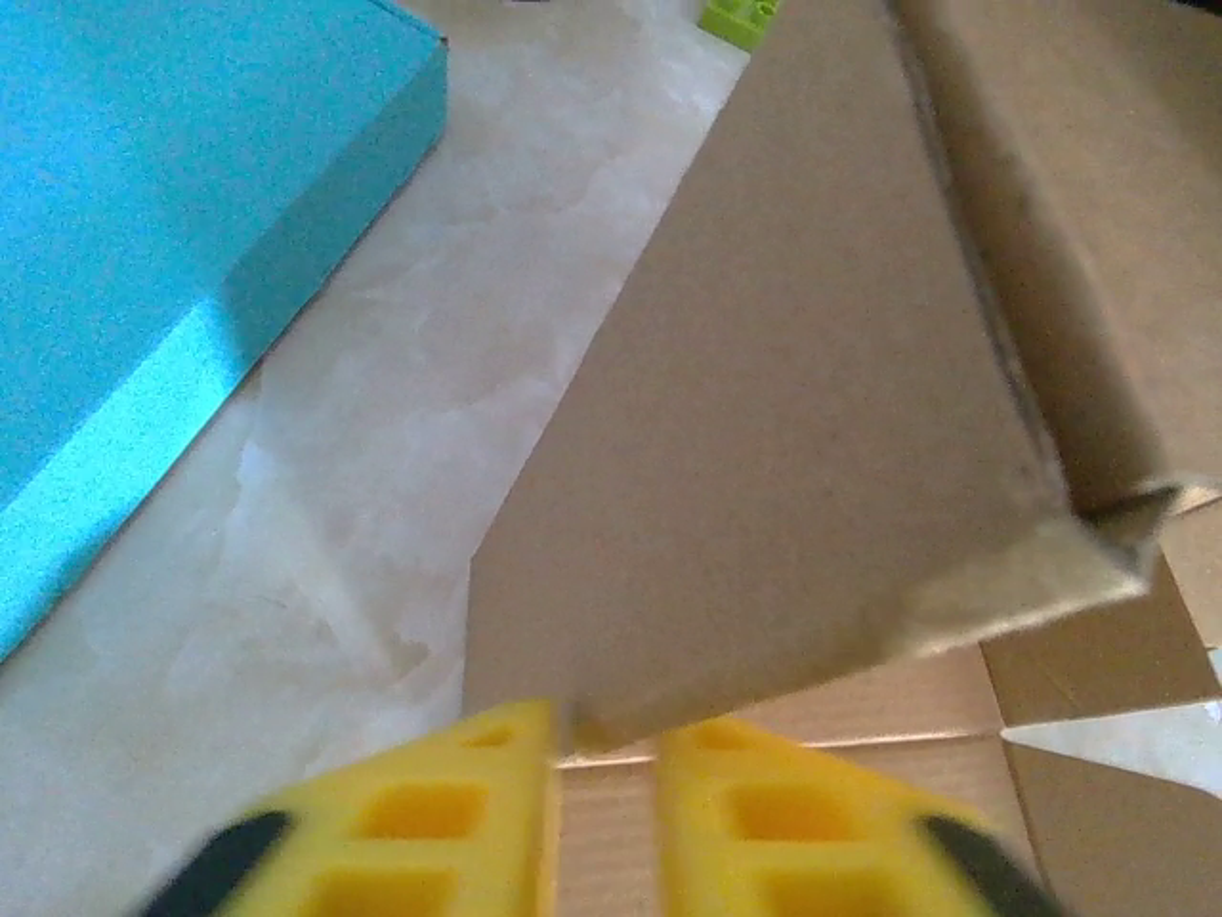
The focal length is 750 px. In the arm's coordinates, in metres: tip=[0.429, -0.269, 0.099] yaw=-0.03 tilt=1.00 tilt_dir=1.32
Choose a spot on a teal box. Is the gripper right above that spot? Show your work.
Teal box: pixel (201, 148)
Going straight down, the gripper lands at: (604, 739)
Offset right in the image ≈ -0.083 m
Offset up in the image ≈ 0.128 m
Image right, in the arm's axes = (cos(yaw), sin(yaw)) = (cos(-0.03), sin(-0.03)) = (1.000, -0.030)
Image up, in the arm's axes = (-sin(yaw), cos(yaw)) = (0.030, 1.000)
Move = offset right × image right + offset up × image up = -0.083 × (1.000, -0.030) + 0.128 × (0.030, 1.000) = (-0.079, 0.130) m
Target = tip + move = (0.429, -0.269) + (-0.079, 0.130) = (0.350, -0.139) m
Distance to move = √((-0.079)² + 0.130²) = 0.152 m
Lined up (within 0.02 m)? 0.152 ≥ 0.02, so no
